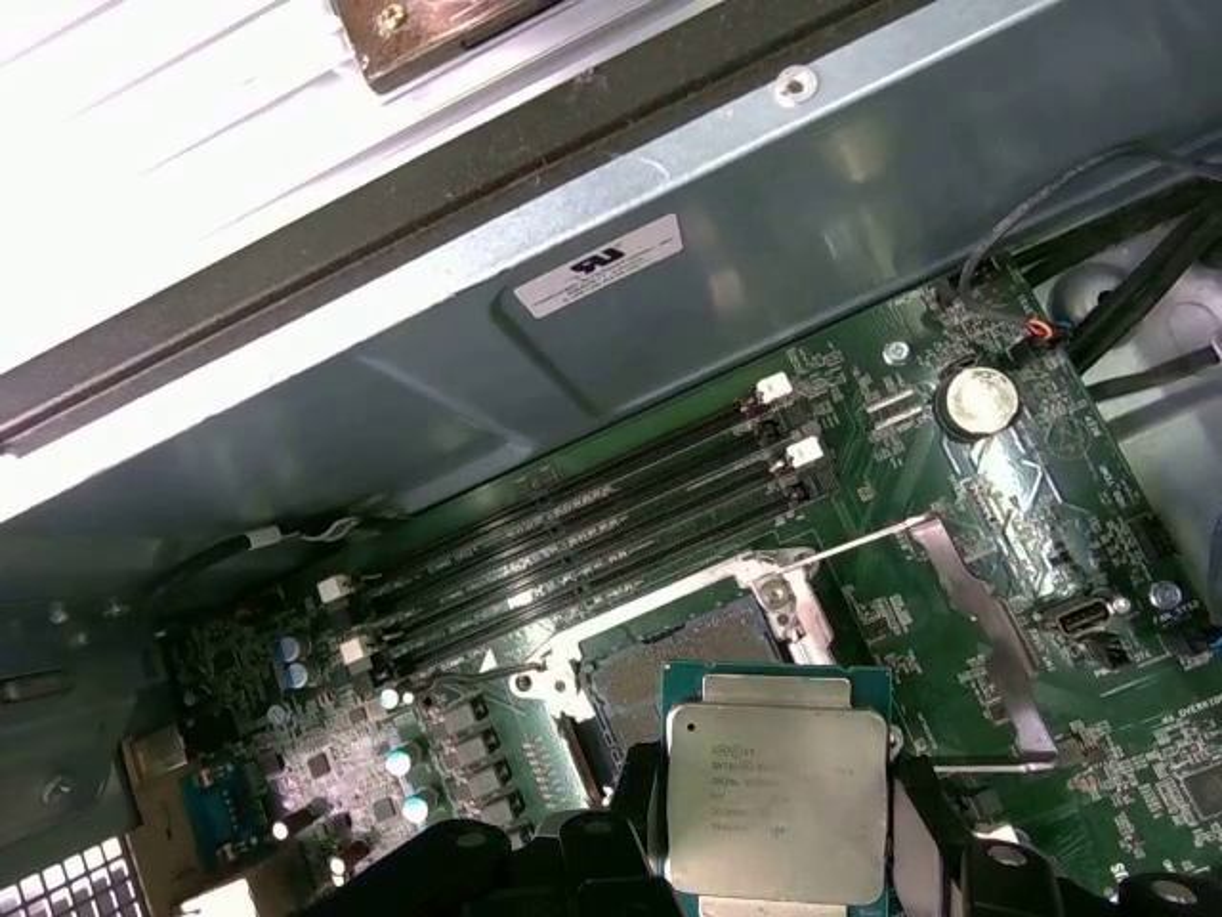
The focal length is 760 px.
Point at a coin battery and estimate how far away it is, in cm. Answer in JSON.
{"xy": [978, 400], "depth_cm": 21.9}
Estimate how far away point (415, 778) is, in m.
0.240
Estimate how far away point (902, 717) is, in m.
0.219
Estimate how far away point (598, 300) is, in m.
0.145
